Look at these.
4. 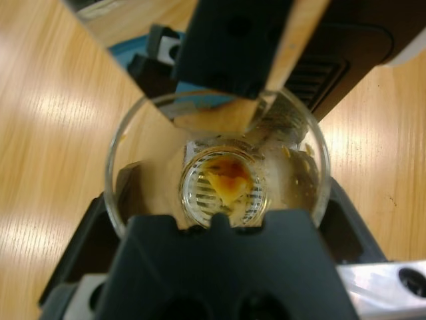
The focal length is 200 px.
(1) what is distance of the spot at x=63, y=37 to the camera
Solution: 21.6 cm.
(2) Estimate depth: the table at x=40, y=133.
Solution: 20.1 cm.
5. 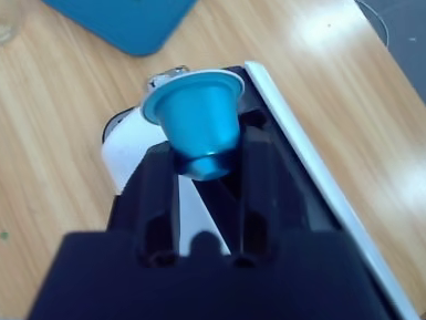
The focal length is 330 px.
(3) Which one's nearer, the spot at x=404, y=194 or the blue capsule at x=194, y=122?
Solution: The blue capsule at x=194, y=122.
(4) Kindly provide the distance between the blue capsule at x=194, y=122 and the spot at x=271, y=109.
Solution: 5.5 cm.
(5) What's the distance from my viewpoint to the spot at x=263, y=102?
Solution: 15.5 cm.
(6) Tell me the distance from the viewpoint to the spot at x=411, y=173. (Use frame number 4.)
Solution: 15.7 cm.
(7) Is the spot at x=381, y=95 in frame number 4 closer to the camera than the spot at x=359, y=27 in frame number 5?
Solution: Yes.
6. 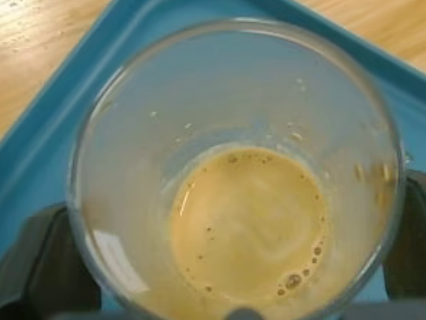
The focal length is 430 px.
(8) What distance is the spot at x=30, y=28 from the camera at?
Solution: 21.2 cm.
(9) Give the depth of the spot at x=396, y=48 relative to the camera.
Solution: 18.8 cm.
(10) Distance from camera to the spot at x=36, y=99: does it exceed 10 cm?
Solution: Yes.
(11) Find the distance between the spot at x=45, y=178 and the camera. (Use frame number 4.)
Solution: 19.3 cm.
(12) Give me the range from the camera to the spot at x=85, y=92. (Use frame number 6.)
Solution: 19.5 cm.
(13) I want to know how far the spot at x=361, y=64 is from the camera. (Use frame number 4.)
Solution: 6.1 cm.
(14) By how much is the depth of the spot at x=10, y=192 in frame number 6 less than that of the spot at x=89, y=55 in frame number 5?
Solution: 18.3 cm.
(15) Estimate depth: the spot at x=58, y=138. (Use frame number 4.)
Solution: 19.8 cm.
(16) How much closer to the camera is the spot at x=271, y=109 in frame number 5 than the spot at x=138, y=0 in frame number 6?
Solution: 4.7 cm.
